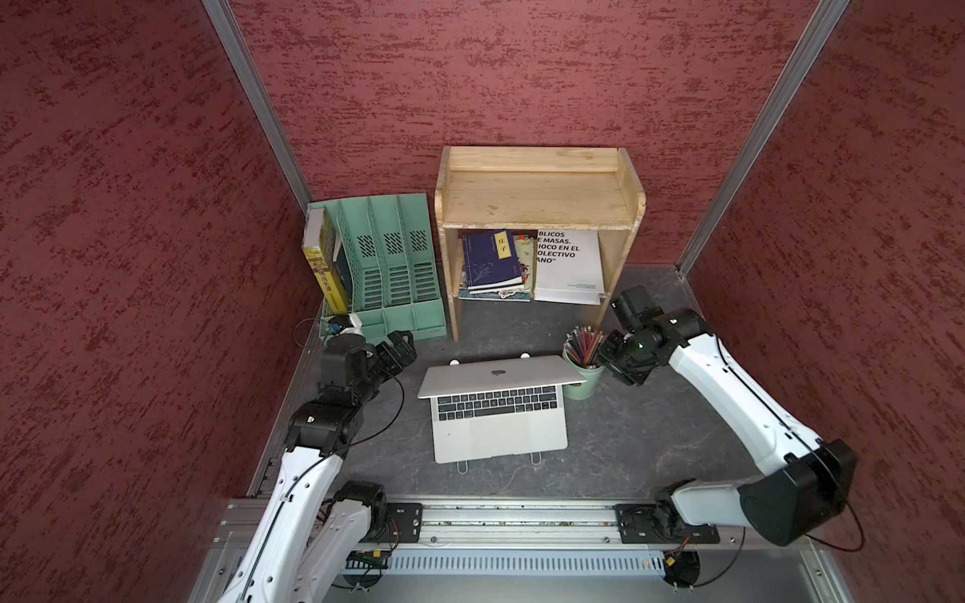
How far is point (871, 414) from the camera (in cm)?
64.8
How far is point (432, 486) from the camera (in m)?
0.806
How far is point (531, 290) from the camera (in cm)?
86.1
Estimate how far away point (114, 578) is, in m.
0.544
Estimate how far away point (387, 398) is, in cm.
93.1
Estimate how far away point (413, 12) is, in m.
0.725
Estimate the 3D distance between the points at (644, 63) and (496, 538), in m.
1.060
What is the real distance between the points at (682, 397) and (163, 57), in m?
1.282
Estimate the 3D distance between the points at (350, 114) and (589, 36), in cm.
57.0
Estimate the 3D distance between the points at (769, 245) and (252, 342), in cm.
126.0
